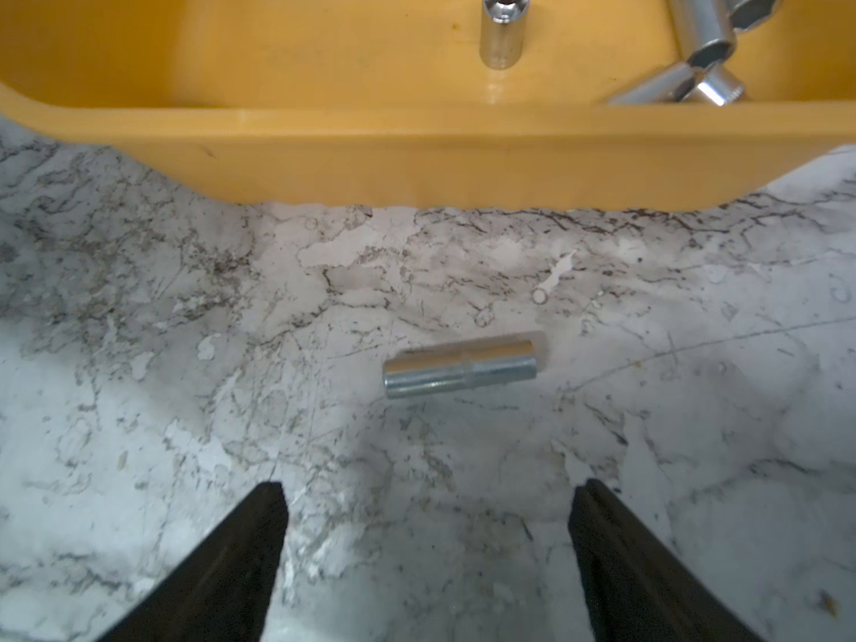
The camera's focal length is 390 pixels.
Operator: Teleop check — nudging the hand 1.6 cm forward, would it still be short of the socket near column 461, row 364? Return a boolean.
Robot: true
